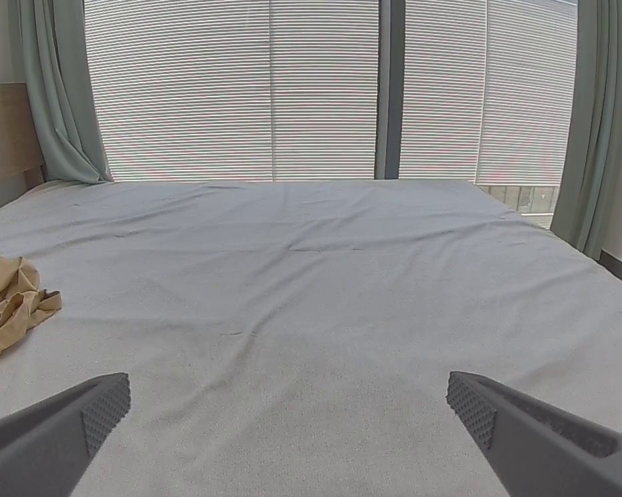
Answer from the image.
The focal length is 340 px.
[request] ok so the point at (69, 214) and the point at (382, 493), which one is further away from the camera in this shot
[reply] Of the point at (69, 214) and the point at (382, 493), the one farther from the camera is the point at (69, 214).
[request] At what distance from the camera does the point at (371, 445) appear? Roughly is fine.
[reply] The picture puts the point at (371, 445) at a depth of 36 centimetres.
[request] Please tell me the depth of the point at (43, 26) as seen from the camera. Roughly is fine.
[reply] Seen from the camera, the point at (43, 26) lies at a depth of 99 centimetres.
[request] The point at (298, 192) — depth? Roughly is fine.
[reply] Looking through the camera, the point at (298, 192) is about 125 centimetres away.
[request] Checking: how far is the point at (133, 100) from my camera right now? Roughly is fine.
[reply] Seen from the camera, the point at (133, 100) lies at a depth of 133 centimetres.
